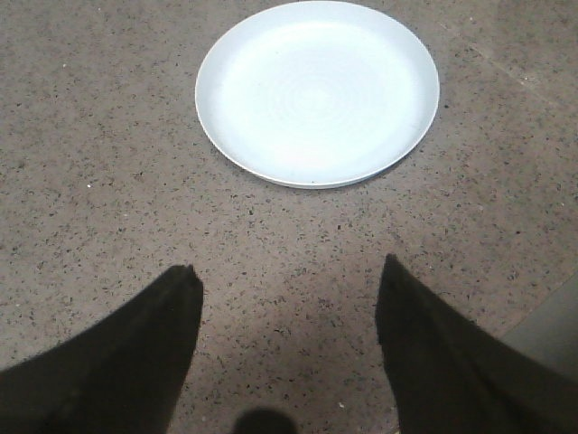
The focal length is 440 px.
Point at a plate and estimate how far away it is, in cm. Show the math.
Location: (318, 92)
Edges: (195, 94), (438, 94)
Apparent size = 438 − 195 = 243 px
True size ≈ 18.2 cm
Depth = focal length × true size / apparent size = 440 × 18.2 / 243 = 33.0 cm
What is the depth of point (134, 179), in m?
0.328
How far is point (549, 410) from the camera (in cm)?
6.2
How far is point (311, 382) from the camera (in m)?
0.253
